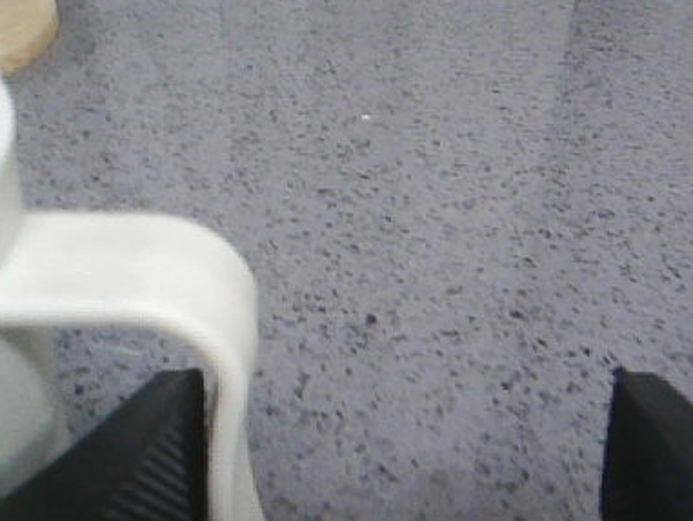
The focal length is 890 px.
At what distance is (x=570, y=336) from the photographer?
0.717 ft

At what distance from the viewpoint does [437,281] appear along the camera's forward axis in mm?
236

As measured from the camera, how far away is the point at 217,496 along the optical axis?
0.117 m

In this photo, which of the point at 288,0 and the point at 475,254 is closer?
the point at 475,254

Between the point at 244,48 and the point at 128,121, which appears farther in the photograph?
the point at 244,48

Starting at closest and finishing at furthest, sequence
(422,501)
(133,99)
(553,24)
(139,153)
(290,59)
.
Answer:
(422,501)
(139,153)
(133,99)
(290,59)
(553,24)

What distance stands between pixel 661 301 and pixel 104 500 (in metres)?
0.179

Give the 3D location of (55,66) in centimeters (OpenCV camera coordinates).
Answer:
(-10.6, -7.1, 33.5)

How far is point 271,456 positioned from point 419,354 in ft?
0.146

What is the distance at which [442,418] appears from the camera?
7.78 inches

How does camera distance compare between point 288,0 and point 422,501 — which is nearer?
point 422,501

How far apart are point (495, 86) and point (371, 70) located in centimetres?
4.8

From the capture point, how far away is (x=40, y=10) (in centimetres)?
35.1

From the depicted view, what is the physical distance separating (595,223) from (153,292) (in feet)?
0.607

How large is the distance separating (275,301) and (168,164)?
0.250 ft

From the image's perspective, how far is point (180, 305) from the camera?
10.0cm

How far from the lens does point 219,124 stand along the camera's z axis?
303 millimetres

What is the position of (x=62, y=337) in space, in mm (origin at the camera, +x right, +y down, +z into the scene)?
(-67, 18, 219)

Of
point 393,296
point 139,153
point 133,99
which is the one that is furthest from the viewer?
point 133,99

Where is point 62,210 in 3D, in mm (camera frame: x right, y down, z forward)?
(-81, -14, 262)

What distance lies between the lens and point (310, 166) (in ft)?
0.926

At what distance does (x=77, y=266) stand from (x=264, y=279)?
0.136 meters

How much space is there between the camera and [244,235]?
25.2 centimetres
